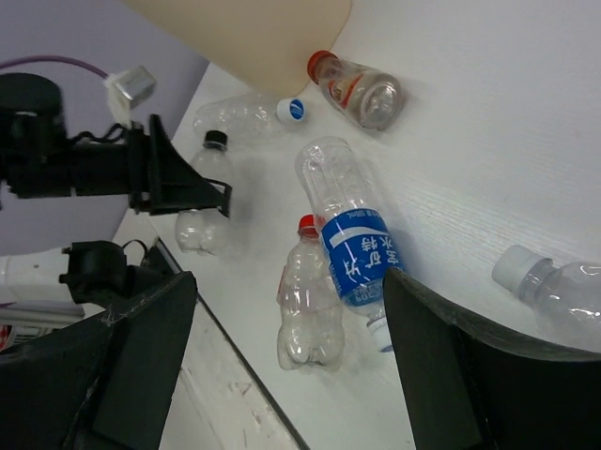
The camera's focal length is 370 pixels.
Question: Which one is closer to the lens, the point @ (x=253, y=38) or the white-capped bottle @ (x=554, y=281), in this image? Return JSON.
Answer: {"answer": "white-capped bottle"}

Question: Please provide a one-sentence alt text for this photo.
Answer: Several clear plastic bottles lie on a white surface near dark robotic grippers.

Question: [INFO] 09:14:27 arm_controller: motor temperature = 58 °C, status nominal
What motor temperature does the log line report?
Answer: 58 °C

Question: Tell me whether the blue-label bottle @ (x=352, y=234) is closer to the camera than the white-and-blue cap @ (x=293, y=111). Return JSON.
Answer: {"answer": true}

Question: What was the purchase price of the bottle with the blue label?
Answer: The purchase price cannot be determined from the photo.

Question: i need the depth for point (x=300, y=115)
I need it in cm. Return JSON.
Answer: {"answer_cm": 46.5}

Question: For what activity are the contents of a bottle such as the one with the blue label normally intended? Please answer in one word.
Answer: Drinking

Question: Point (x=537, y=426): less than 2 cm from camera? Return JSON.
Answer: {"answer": false}

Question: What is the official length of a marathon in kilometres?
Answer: The official length of a marathon is 42.195 kilometres.

